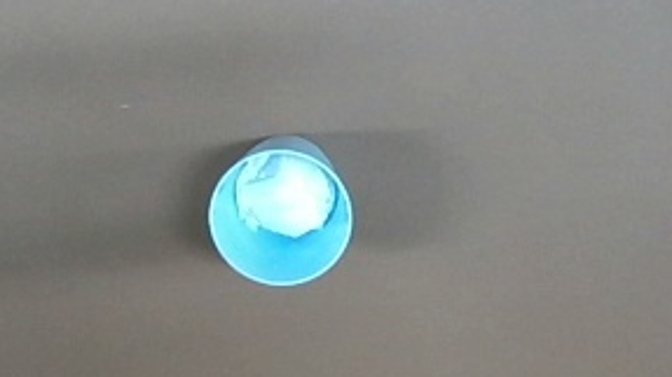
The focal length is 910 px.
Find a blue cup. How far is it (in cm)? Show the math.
Position in the image: (279, 207)
Edges: (242, 158), (320, 275)
Apparent span = sqrt((320 - 242)^2 + (275 - 158)^2) = 141 px
True span ≈ 8.4 cm
Depth = focal length * true span / apparent span = 910 * 8.4 / 141 = 54.2 cm
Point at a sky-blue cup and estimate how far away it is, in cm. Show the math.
Position in the image: (265, 256)
Edges: (242, 158), (320, 275)
Apparent span = sqrt((320 - 242)^2 + (275 - 158)^2) = 141 px
True span ≈ 8.4 cm
Depth = focal length * true span / apparent span = 910 * 8.4 / 141 = 54.2 cm
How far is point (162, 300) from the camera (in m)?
0.589
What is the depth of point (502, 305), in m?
0.588
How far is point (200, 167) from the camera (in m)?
0.561
